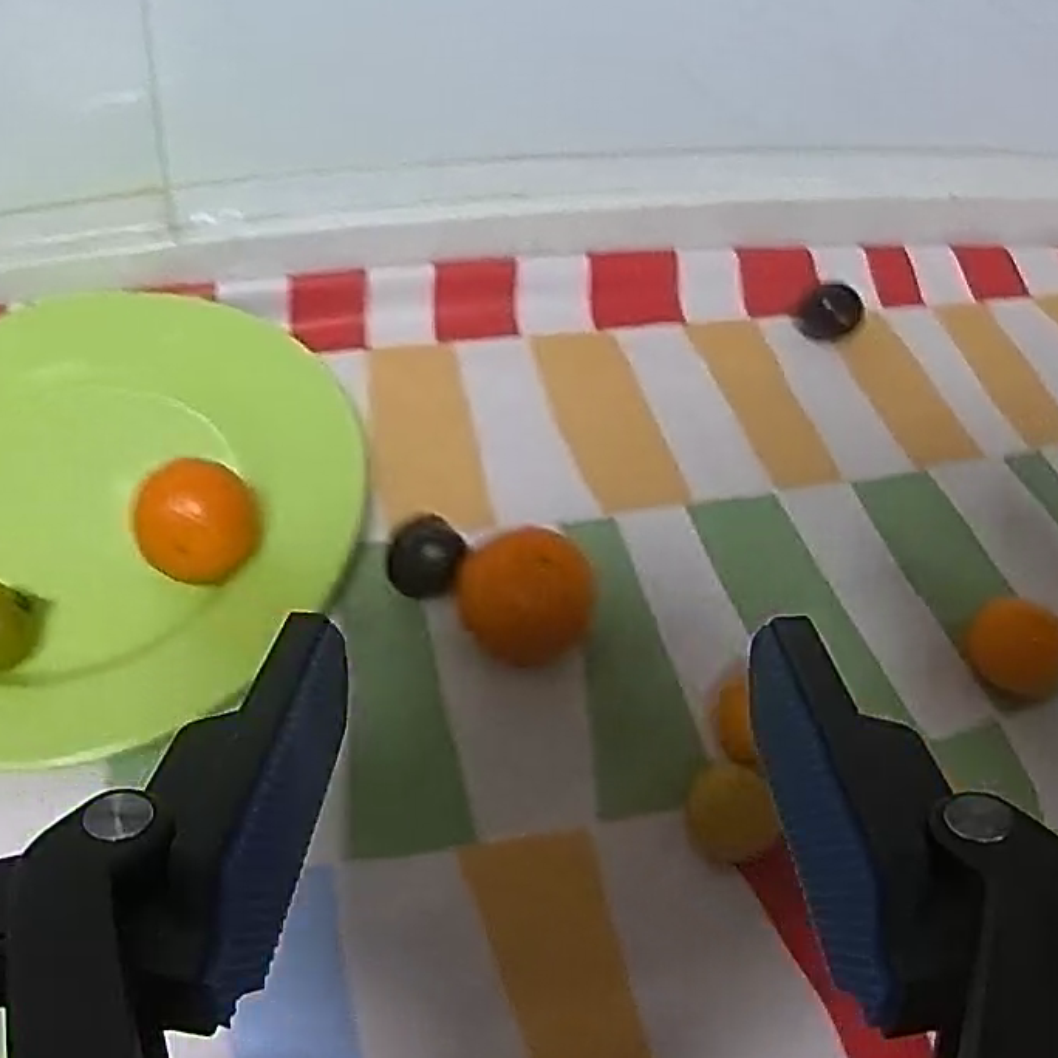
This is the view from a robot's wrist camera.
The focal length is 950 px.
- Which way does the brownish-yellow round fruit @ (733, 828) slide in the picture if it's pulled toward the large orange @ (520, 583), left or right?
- left
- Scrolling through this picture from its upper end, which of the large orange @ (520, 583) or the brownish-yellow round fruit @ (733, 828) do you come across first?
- the large orange
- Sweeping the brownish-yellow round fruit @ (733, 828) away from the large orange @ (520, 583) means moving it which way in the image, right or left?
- right
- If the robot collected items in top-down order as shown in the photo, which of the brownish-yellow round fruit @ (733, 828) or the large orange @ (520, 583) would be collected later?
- the brownish-yellow round fruit
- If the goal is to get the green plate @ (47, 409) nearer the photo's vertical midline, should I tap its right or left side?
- left
